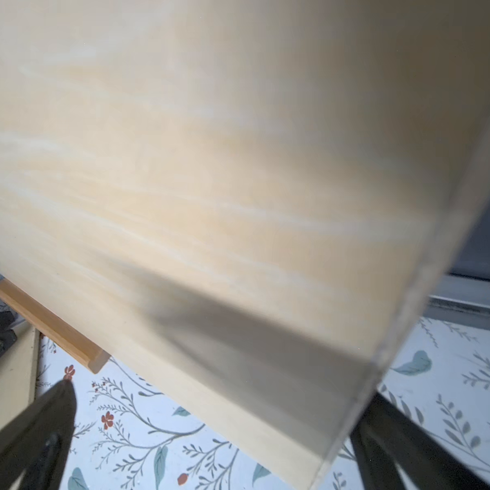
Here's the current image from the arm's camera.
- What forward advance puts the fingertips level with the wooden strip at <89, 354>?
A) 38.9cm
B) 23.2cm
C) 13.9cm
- C
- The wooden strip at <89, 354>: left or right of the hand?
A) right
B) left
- B
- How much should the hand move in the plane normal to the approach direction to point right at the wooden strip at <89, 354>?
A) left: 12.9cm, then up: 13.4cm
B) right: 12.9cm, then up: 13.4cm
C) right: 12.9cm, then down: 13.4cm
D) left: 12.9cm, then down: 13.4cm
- D
